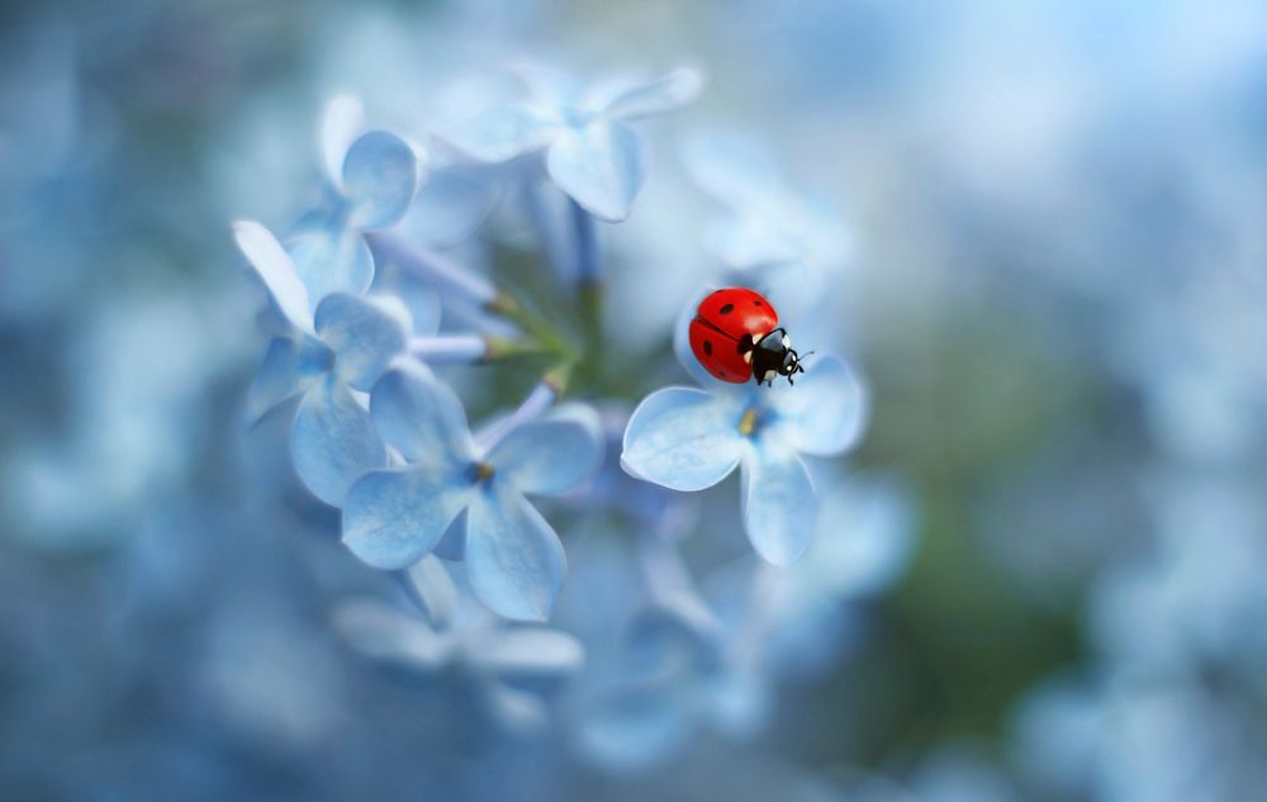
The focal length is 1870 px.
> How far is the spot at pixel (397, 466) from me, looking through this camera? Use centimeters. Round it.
11 centimeters
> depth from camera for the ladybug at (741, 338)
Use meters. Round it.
0.12 meters
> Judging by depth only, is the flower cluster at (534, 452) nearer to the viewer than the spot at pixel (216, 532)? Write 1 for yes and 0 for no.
1
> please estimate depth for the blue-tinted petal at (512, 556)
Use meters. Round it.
0.11 meters
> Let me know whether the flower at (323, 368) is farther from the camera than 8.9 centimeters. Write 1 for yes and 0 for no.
1
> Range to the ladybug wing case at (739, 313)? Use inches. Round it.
5 inches
